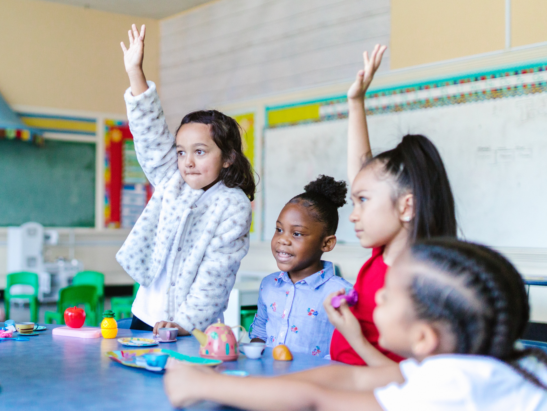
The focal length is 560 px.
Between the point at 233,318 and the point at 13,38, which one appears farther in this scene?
the point at 13,38

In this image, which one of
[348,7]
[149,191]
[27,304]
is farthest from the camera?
[149,191]

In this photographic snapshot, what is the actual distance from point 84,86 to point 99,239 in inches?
75.6

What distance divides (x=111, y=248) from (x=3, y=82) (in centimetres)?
233

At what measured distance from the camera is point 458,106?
4.30 metres

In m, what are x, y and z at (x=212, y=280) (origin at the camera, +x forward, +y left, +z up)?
(1.58, 0.17, -0.21)

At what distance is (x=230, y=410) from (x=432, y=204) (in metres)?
0.60

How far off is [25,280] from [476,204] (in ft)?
11.0

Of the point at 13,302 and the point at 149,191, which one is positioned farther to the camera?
the point at 149,191

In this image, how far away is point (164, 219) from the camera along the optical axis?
166 cm

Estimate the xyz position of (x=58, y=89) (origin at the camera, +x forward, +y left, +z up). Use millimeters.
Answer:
(6803, 2607, 1405)

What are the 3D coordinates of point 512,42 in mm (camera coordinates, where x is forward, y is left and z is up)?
(4065, -1717, 1166)

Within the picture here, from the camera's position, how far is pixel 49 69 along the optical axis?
674 centimetres

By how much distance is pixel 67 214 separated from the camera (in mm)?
6878

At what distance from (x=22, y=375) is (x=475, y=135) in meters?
3.81

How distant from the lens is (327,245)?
1.91 m

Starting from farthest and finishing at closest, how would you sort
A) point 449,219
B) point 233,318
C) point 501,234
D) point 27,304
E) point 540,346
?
point 27,304
point 501,234
point 233,318
point 540,346
point 449,219

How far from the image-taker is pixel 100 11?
7041mm

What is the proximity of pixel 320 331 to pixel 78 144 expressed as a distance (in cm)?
591

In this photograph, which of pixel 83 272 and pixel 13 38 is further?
pixel 13 38

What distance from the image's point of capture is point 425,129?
451 cm

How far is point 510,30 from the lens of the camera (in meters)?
4.08

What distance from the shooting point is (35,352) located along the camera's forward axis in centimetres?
123
